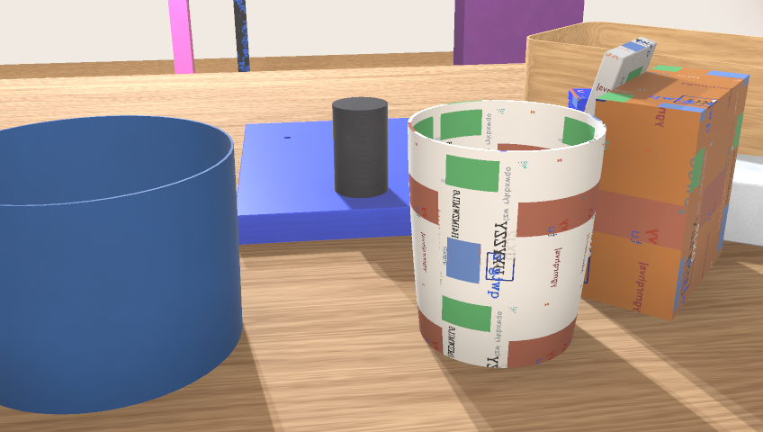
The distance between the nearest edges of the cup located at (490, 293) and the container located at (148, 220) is 7 centimetres.
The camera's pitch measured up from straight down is 68 deg.
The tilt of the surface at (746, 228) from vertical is 0 deg.
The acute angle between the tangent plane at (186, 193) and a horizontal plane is 89 deg.
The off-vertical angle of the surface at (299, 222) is 0 deg.
